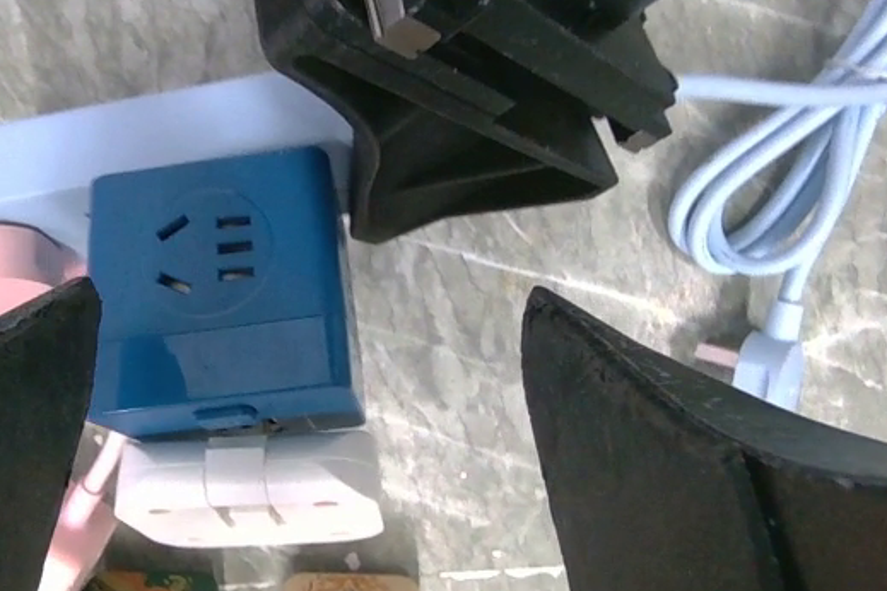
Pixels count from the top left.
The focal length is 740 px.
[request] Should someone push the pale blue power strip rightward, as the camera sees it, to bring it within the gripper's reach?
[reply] Yes
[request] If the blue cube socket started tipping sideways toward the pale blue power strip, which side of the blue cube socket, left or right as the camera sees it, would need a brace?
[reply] Left
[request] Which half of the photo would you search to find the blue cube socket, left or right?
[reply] Left
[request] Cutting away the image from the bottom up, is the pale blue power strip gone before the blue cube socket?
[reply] No
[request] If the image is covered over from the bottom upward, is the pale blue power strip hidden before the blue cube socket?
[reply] No
